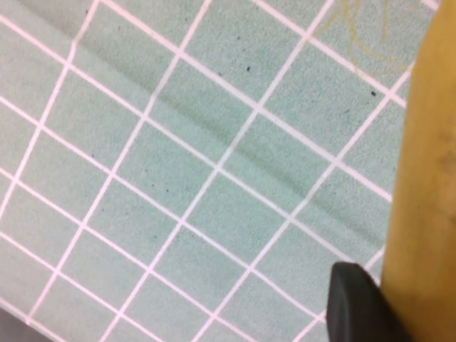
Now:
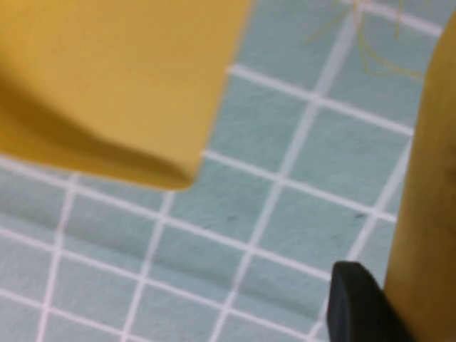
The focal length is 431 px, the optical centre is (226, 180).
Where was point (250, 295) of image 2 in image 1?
[242, 158]
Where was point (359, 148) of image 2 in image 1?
[393, 20]
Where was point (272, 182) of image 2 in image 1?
[298, 39]
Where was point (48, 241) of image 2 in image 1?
[59, 52]
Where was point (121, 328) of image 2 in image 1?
[107, 166]
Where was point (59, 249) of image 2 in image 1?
[68, 65]
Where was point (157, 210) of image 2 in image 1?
[177, 44]
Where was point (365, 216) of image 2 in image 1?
[378, 96]
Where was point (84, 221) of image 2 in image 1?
[101, 39]
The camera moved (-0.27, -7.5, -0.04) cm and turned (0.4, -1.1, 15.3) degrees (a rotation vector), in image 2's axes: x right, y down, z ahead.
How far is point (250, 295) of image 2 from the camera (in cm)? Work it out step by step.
In image 1: (242, 158)
Lens distortion: small
With the camera's turn undone = (242, 158) rotated by (-0.4, 1.1, -15.3) degrees = (244, 156)
Parallax in y = 156 − 295 = -139 px
Pixels from centre = 156 − 180 = -24 px
Depth = (focal length × move down − pixels from centre × move ahead) ÷ parallax = (431 × (-7.5) − (-24) × (-0.04)) ÷ (-139) = (-3232.5 − 0.96) ÷ (-139) = -3233.46 ÷ (-139) = 23.3 cm
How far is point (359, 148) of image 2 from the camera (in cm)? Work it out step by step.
In image 1: (393, 20)
Lens distortion: small
With the camera's turn undone = (393, 20) rotated by (-0.4, 1.1, -15.3) degrees = (354, -17)
Parallax in y = -17 − 148 = -165 px
Pixels from centre = -17 − 180 = -197 px
Depth = (focal length × move down − pixels from centre × move ahead) ÷ parallax = (431 × (-7.5) − (-197) × (-0.04)) ÷ (-165) = (-3232.5 − 7.88) ÷ (-165) = -3240.38 ÷ (-165) = 19.6 cm
